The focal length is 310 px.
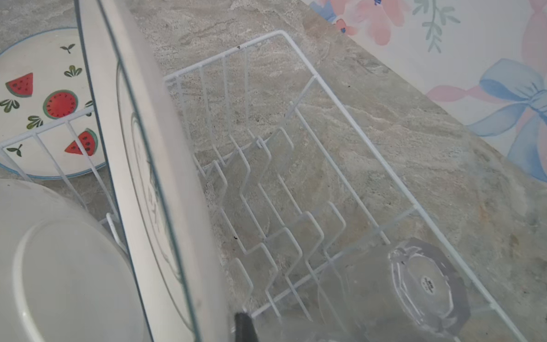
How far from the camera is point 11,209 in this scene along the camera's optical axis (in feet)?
0.585

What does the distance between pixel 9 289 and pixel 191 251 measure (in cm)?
15.5

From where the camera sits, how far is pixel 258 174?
15.08 inches

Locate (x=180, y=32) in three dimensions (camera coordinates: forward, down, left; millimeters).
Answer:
(441, -195, 141)

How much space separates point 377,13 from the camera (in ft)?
1.606

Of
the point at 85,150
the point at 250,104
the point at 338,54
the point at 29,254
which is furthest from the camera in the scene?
the point at 338,54

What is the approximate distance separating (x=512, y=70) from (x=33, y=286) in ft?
1.789

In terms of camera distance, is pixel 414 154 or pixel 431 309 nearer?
pixel 431 309

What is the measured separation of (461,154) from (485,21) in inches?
6.27

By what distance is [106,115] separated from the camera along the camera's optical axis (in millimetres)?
157

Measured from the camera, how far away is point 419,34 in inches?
18.79

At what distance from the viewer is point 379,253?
271 millimetres

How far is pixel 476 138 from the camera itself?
49.3cm

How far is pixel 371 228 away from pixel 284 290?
0.130 metres

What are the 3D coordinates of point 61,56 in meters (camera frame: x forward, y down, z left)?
(0.368, -0.144, 0.282)

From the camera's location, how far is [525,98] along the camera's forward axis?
0.452 meters

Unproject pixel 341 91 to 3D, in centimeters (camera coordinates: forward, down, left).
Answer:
(46.9, -10.8, -9.3)

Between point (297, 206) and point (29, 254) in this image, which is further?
point (297, 206)

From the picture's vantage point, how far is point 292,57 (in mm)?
473

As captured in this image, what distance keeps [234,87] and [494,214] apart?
0.368 meters

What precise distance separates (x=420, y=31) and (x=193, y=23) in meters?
0.329

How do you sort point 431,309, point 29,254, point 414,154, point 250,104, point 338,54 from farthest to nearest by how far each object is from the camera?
point 338,54 → point 414,154 → point 250,104 → point 431,309 → point 29,254

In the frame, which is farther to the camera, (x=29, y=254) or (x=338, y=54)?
(x=338, y=54)
